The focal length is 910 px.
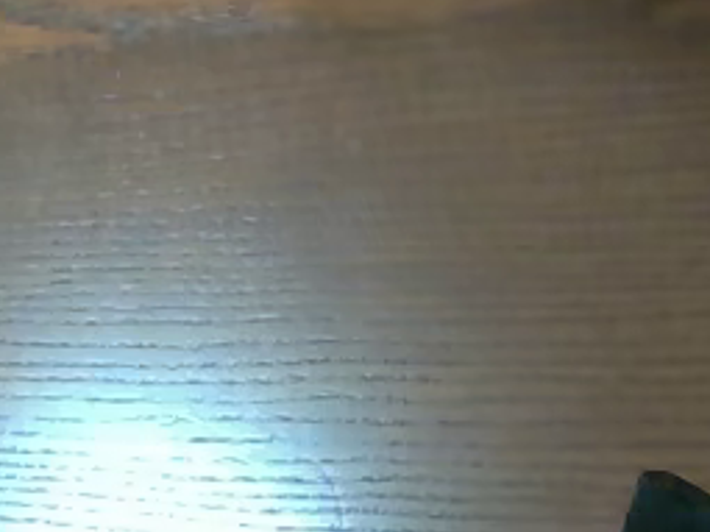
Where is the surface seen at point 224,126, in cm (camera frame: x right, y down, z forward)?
(-3.5, -3.7, 23.7)

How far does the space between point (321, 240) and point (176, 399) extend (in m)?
0.06

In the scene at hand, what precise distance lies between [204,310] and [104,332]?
0.095ft

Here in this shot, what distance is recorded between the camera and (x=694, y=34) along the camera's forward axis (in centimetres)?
23.6

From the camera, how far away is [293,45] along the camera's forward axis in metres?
0.23

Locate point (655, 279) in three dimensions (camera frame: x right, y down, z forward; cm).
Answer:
(7.3, 0.3, 24.5)

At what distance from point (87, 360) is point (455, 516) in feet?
0.35

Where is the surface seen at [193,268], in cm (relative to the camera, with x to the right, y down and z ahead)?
(-4.4, 0.1, 24.2)

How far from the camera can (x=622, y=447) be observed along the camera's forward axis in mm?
251

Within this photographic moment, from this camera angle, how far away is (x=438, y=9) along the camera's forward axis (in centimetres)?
23.3

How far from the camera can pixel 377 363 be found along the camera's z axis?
24.7 cm

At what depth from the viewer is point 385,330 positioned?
24.6 cm

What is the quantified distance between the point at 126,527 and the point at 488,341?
0.11m

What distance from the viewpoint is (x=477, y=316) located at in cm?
24.6

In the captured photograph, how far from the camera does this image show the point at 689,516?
0.306 ft

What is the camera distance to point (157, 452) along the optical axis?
250 millimetres

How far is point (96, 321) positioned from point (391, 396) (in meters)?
0.08

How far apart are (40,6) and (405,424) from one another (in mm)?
149
